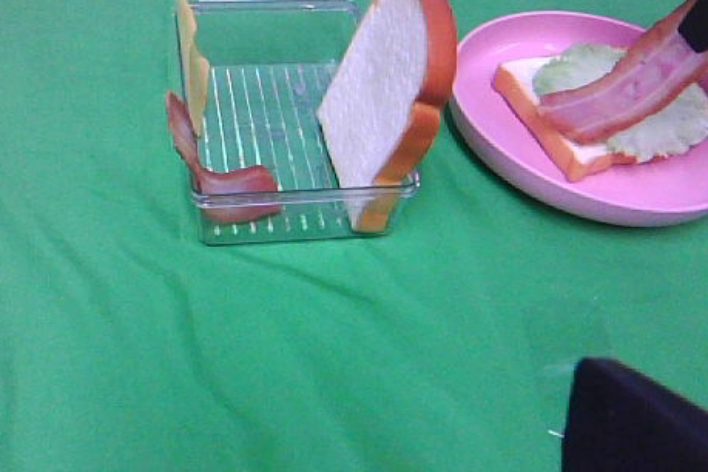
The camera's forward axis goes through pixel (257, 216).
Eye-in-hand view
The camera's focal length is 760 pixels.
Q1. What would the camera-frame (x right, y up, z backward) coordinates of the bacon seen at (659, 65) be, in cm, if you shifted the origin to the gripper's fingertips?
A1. [24.2, 12.2, -34.2]

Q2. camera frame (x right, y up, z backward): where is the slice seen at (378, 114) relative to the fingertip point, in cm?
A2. [7.0, 9.1, -32.2]

